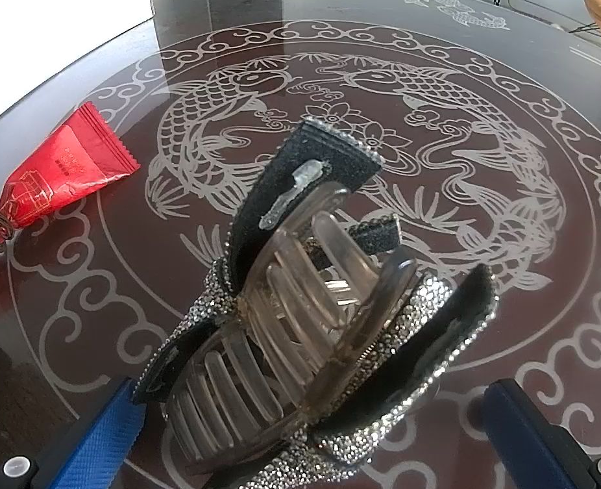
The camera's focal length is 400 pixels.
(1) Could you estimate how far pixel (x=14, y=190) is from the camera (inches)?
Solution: About 5.0 in.
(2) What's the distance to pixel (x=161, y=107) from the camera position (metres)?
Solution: About 0.234 m.
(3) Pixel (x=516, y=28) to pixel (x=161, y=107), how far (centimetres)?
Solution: About 37.3 cm.
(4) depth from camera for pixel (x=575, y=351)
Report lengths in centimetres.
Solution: About 12.5 cm.
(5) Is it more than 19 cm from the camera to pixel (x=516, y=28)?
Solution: Yes.
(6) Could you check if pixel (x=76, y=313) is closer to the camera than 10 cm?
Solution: No.
